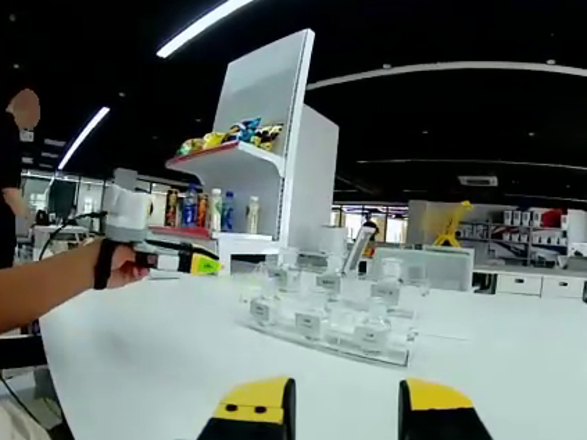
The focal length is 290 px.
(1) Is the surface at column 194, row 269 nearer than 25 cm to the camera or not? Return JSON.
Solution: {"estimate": false}
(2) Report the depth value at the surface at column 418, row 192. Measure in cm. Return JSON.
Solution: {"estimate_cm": 539}
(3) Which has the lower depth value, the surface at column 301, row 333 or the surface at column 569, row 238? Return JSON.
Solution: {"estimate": "surface at column 301, row 333"}
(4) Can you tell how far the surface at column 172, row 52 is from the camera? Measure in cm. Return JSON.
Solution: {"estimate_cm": 239}
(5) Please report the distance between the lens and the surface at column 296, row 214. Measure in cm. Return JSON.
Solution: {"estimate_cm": 341}
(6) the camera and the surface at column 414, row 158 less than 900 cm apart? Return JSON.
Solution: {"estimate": true}
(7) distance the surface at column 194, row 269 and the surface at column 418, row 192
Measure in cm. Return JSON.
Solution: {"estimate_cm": 566}
